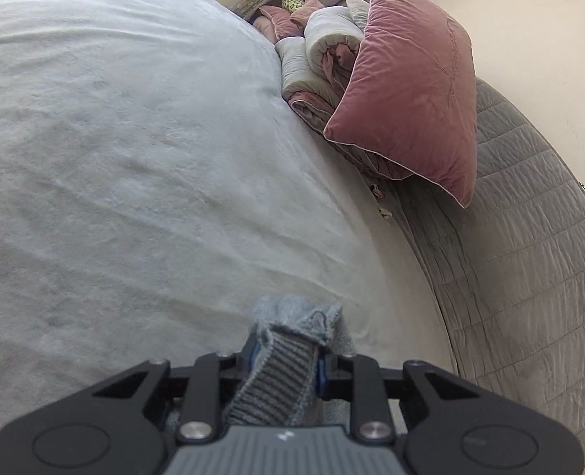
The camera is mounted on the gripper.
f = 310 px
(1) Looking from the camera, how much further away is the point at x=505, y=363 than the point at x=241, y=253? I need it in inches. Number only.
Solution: 12.0
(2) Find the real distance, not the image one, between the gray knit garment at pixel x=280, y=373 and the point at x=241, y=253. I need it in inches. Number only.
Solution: 7.5
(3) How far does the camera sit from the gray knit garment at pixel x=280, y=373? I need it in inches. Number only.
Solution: 4.3
